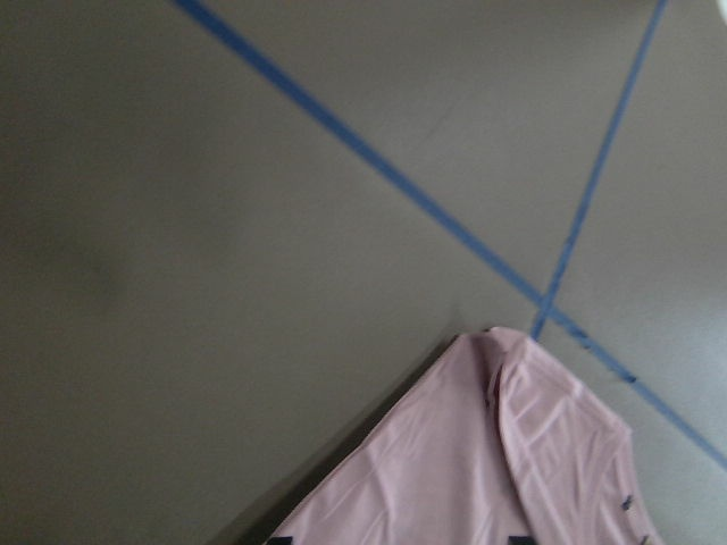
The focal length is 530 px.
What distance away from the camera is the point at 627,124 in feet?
1.442

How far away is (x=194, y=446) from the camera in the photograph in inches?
9.95

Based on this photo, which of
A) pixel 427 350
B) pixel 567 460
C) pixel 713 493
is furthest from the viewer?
pixel 713 493

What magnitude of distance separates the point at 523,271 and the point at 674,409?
233 mm

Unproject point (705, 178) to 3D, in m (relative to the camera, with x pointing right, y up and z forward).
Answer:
(0.331, 0.094, 0.510)

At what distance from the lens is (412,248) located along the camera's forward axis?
32.1 cm

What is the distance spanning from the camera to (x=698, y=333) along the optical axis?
1.635 ft

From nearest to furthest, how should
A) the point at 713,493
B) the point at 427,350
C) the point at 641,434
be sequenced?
the point at 427,350, the point at 641,434, the point at 713,493

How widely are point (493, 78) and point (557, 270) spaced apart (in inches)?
5.72

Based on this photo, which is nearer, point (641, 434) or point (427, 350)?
point (427, 350)

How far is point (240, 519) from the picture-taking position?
0.264 metres

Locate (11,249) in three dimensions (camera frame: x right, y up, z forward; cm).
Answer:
(-14.3, 1.1, 21.4)

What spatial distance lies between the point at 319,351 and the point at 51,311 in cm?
12.8

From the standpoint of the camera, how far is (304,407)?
28.3 centimetres

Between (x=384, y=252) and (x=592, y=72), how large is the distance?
24.6 centimetres

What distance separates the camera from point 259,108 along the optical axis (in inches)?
10.56

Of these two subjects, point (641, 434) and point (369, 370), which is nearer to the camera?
point (369, 370)

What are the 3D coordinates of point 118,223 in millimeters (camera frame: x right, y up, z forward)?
(-109, 23, 234)

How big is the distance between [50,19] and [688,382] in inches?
21.66

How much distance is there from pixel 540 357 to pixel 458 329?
8.0cm

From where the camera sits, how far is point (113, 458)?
0.234m

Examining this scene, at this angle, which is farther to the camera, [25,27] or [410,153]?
[410,153]

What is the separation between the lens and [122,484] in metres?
0.235
